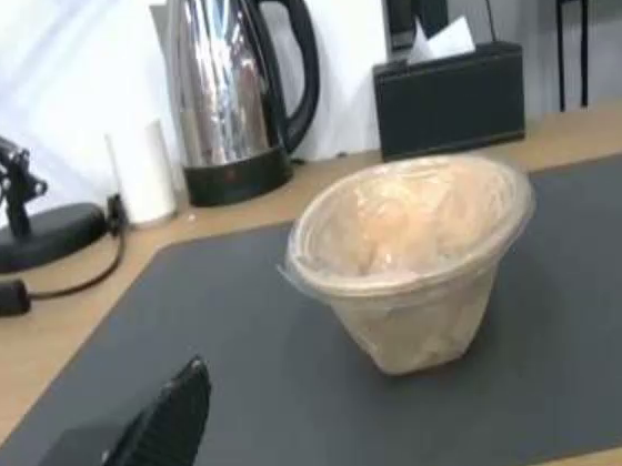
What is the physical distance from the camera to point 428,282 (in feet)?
0.805

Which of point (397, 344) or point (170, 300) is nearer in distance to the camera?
point (397, 344)

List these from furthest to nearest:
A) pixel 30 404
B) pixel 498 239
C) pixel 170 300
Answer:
1. pixel 170 300
2. pixel 30 404
3. pixel 498 239

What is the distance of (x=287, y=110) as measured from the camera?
814 millimetres

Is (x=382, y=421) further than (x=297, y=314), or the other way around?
(x=297, y=314)

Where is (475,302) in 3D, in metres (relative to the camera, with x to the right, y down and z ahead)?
(0.092, 0.029, 0.290)

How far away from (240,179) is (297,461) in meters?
0.476

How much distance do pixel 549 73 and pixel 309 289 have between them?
2.445 meters

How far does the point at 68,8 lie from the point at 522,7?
206.5 centimetres

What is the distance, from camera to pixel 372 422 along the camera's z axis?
27.7 cm

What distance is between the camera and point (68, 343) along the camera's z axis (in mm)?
453

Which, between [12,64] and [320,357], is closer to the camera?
[320,357]

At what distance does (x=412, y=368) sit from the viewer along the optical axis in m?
0.304

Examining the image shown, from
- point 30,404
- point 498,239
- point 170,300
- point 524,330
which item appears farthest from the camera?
point 170,300

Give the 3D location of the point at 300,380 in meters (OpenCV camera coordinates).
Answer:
(-0.006, 0.067, 0.326)

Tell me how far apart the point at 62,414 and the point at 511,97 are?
0.584 meters

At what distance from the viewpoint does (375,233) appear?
387 millimetres

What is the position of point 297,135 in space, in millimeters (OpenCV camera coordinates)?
(-16, -101, 774)

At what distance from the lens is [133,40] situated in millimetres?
831

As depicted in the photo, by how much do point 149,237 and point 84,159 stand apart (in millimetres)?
275

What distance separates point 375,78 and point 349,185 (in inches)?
12.84

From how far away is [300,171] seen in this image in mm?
797

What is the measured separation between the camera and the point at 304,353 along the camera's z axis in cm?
35.3
